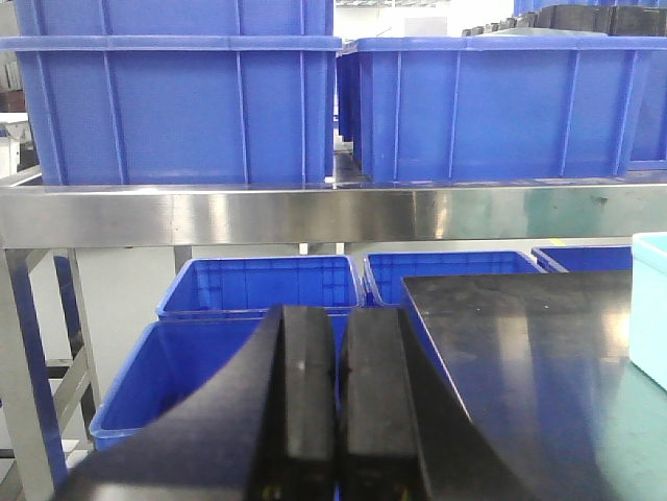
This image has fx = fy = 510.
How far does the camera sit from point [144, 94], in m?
0.555 metres
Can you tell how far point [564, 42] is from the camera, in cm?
57.7 centimetres
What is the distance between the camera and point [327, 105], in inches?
23.3 inches
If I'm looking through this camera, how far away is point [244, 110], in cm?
56.9 centimetres
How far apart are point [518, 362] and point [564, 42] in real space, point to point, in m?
0.369 metres
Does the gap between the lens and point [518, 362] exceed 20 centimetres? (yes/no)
yes
